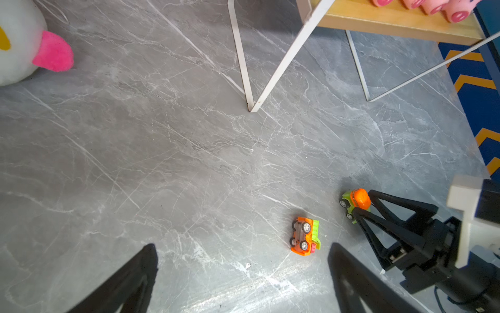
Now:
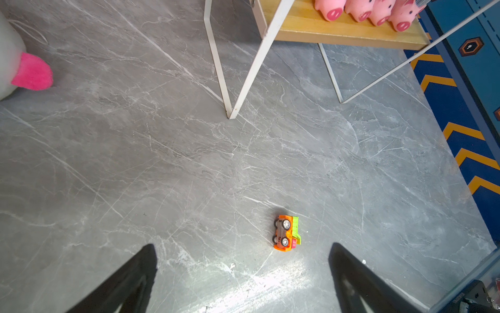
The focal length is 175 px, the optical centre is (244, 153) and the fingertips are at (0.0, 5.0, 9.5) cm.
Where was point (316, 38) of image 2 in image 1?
[361, 26]
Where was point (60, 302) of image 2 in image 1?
[77, 289]
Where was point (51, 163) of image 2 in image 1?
[70, 148]
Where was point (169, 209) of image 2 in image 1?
[186, 202]
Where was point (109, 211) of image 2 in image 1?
[126, 201]
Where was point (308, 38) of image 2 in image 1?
[353, 25]
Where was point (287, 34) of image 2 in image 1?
[332, 19]
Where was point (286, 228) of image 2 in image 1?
[306, 231]
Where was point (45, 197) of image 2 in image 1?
[64, 182]
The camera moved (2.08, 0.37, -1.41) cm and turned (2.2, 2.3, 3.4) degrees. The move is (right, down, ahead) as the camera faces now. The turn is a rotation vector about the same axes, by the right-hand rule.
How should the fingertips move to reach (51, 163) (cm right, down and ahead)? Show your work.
Match in image 1: (70, 148)
Lens distortion: small
Without the rotation = (70, 148) rotated by (-2.2, -2.3, -3.4) degrees = (56, 166)
Parallax in x = 56 − 51 = 5 px, too small to triangulate
Depth ≈ 21.2 cm
Right of the camera = (x − centre x) × depth ÷ focal length = (51 − 244) × 21.2 ÷ 175 = -23.4 cm
Down from the camera = (y − centre y) × depth ÷ focal length = (163 − 153) × 21.2 ÷ 175 = 1.2 cm
Offset = (right, down, depth) − fingertips = (-23.4, 1.2, 21.2) − (0.0, 5.0, 9.5) = (-23.4, -3.8, 11.7) cm
Between the fingers? no
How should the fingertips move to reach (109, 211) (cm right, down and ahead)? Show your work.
Match in image 1: (126, 201)
Lens distortion: small
Without the rotation = (126, 201) rotated by (-2.2, -2.3, -3.4) degrees = (117, 217)
Parallax in x = 117 − 109 = 8 px, too small to triangulate
Depth ≈ 21.8 cm
Right of the camera ≈ -16.8 cm
Down from the camera ≈ 6.7 cm
Offset = (right, down, depth) − fingertips = (-16.8, 6.7, 21.8) − (0.0, 5.0, 9.5) = (-16.8, 1.7, 12.3) cm
Between the fingers? no
